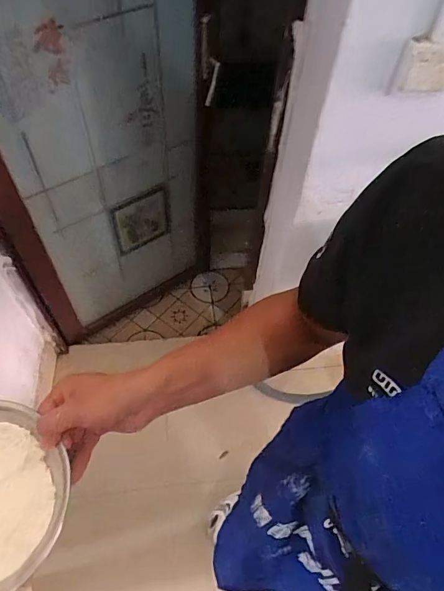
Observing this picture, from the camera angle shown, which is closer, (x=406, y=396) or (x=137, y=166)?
(x=406, y=396)

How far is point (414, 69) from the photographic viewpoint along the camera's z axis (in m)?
0.629

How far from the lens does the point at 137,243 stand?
1.528 meters

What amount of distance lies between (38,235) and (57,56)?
52.2 cm

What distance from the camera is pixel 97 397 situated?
0.433m

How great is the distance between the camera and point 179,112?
1344 mm

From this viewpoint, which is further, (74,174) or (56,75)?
(74,174)

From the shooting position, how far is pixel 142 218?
4.773ft

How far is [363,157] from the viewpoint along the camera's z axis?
0.785 m

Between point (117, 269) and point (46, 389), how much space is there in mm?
498

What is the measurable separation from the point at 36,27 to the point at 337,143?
66.3 centimetres

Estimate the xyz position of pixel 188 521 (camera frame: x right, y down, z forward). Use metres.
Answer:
(-0.108, 0.734, 1.363)

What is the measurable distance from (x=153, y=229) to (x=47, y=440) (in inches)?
45.91

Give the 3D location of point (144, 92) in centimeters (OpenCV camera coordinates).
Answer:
(-23.2, -60.9, 126.0)

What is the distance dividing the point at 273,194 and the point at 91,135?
1.708ft

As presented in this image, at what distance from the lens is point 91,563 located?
1.297m

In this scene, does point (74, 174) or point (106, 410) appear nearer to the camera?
point (106, 410)

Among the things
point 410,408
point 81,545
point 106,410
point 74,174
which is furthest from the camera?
point 81,545

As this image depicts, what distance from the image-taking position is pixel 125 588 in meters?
1.272

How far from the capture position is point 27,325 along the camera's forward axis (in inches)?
54.83

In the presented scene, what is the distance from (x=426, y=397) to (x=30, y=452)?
40.2 cm

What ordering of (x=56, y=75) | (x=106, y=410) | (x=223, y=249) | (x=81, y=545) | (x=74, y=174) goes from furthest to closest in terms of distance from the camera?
(x=223, y=249) > (x=81, y=545) > (x=74, y=174) > (x=56, y=75) > (x=106, y=410)

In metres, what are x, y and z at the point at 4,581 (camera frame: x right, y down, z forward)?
(-0.195, 0.256, 0.376)
